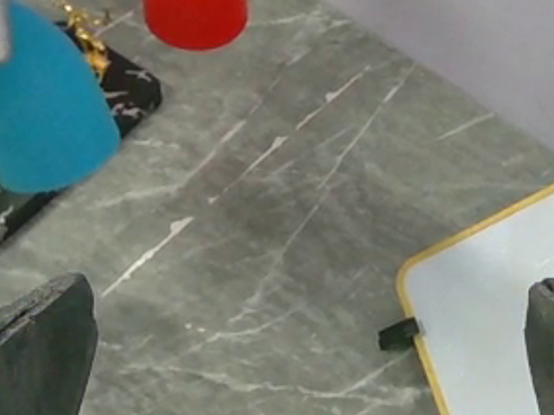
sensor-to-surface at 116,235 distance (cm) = 64.8
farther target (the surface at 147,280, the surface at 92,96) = surface at 147,280
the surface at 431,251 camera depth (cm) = 58.1
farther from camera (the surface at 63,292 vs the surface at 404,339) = surface at 404,339
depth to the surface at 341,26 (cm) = 77.5
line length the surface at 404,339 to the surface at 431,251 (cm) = 7.0
